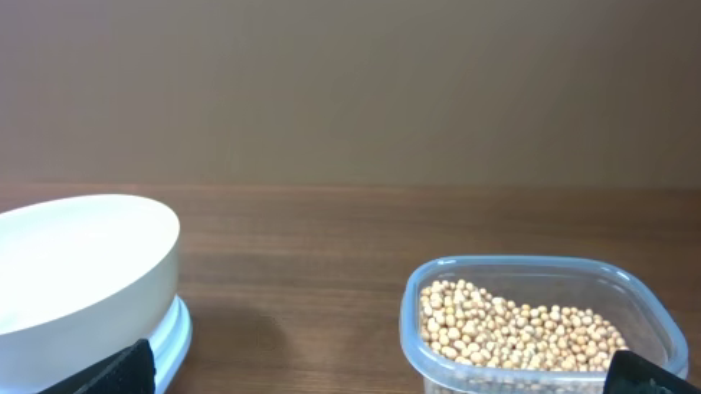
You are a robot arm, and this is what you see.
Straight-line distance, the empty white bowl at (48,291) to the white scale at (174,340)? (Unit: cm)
11.3 centimetres
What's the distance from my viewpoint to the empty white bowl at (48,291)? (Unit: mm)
368 millimetres
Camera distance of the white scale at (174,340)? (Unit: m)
0.340 metres
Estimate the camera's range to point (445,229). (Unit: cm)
51.8 centimetres
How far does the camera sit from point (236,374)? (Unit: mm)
341 millimetres
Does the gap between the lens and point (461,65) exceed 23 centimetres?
Yes
